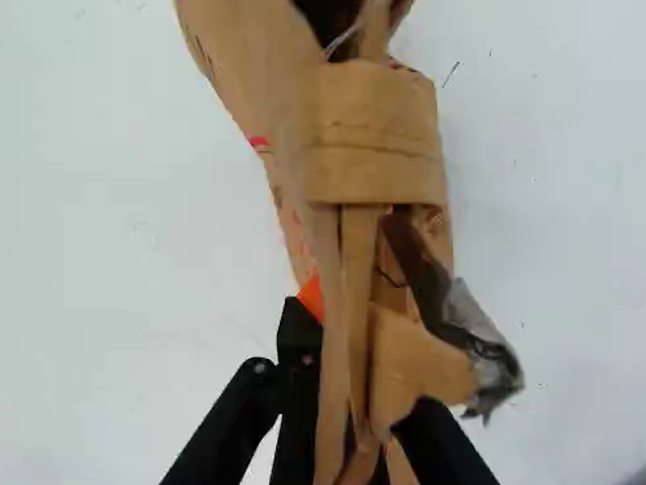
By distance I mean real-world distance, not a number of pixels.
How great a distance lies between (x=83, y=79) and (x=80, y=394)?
1.585 ft

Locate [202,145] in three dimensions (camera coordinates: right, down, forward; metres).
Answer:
(-0.151, -0.122, 0.396)

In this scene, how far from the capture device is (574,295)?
0.38 meters

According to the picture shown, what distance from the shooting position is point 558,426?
422 millimetres

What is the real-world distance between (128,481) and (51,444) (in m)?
0.15

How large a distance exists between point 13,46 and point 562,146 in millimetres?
691

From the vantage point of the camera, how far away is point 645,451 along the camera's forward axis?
1.358 feet

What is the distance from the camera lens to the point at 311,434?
102 millimetres

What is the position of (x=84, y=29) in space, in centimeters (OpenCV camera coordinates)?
(-29.5, -26.4, 38.2)

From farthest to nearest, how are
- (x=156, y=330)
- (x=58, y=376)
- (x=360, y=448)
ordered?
1. (x=58, y=376)
2. (x=156, y=330)
3. (x=360, y=448)

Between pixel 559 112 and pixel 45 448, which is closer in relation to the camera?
pixel 559 112

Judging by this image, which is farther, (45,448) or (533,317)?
(45,448)

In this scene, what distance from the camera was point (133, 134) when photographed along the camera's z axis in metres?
0.41

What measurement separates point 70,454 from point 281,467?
70.7 centimetres

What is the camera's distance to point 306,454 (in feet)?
0.32

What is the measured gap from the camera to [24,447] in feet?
1.87

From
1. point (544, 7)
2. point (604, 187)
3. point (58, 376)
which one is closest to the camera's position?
point (544, 7)

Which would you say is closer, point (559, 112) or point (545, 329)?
point (559, 112)

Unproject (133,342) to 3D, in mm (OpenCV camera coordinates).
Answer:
(-287, 151, 480)

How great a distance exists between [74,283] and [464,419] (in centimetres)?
59.8

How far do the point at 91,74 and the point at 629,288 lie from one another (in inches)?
28.22

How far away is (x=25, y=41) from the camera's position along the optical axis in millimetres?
395

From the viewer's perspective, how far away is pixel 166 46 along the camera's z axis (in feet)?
1.23
